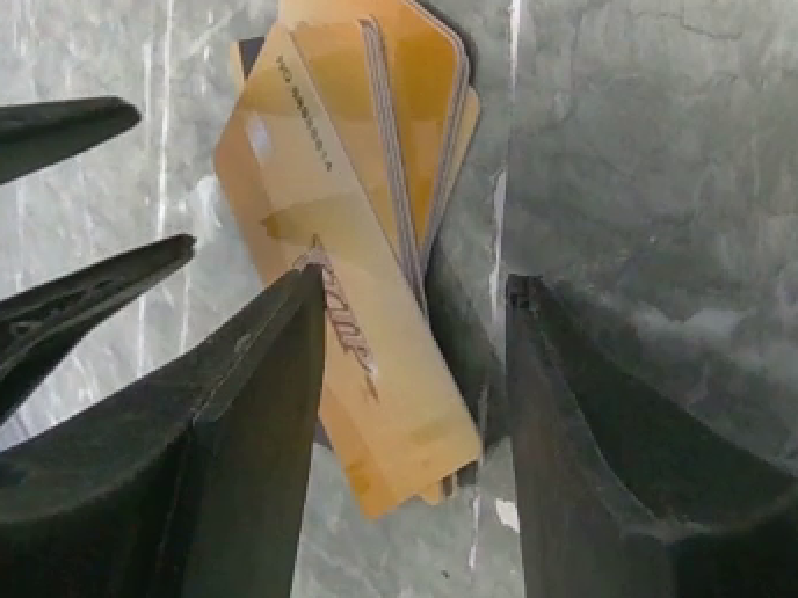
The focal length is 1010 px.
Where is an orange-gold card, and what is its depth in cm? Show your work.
Pixel: (388, 409)
Edge pixels: (246, 83), (428, 492)
Apparent size = √((428 − 246)² + (492 − 83)²) = 448 px
Real size ≈ 8.5 cm
Distance from the camera = focal length × real size / apparent size = 1010 × 8.5 / 448 = 19.2 cm
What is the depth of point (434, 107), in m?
0.158
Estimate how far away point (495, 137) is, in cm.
15.2
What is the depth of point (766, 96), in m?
0.110
